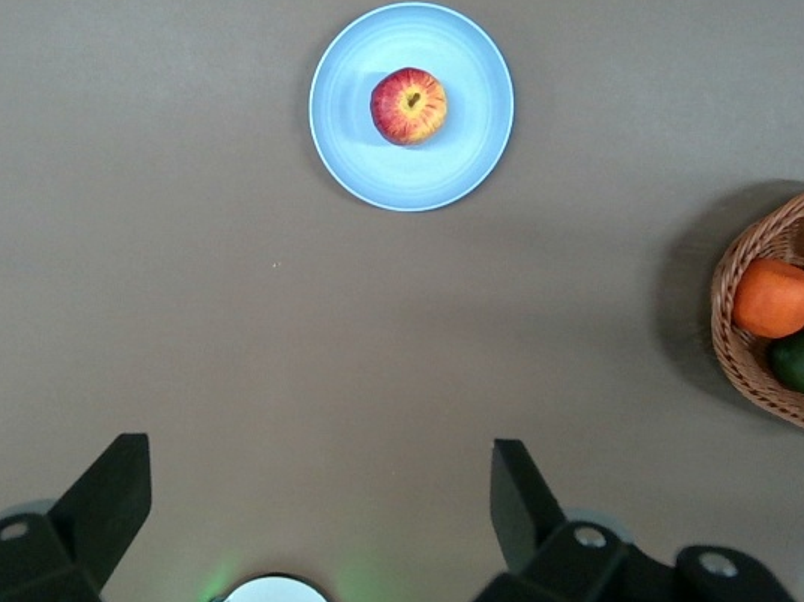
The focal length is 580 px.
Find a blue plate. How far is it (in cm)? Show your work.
Pixel: (428, 175)
Endpoints: (411, 3), (411, 210)
Apparent size = 210 − 3 = 207 px
Real size ≈ 19.8 cm
Depth = focal length × real size ÷ apparent size = 580 × 19.8 ÷ 207 = 55.5 cm
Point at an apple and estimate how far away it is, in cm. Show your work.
Pixel: (407, 101)
Endpoints: (378, 126), (441, 84)
Apparent size = √((441 − 378)² + (126 − 84)²) = 76 px
Real size ≈ 6.8 cm
Depth = focal length × real size ÷ apparent size = 580 × 6.8 ÷ 76 = 51.9 cm
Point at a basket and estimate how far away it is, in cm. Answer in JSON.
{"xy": [780, 235], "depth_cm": 58.8}
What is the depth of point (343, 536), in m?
0.69
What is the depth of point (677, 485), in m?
0.67
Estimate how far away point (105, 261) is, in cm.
63.0
